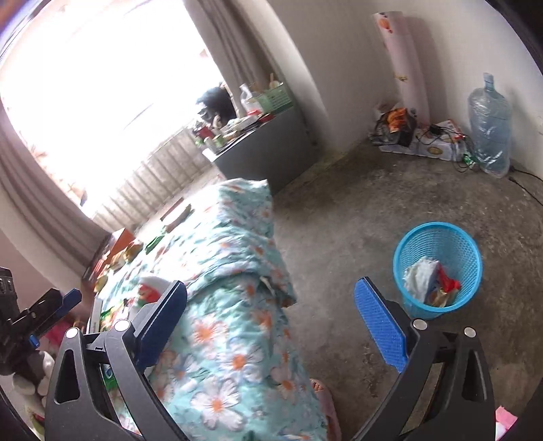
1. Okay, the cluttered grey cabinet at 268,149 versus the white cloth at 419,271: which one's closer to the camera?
white cloth
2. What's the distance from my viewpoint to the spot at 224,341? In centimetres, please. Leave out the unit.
22.7
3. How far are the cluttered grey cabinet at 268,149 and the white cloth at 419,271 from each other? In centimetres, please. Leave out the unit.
95.6
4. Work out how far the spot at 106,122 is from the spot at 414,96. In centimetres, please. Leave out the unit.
286.1
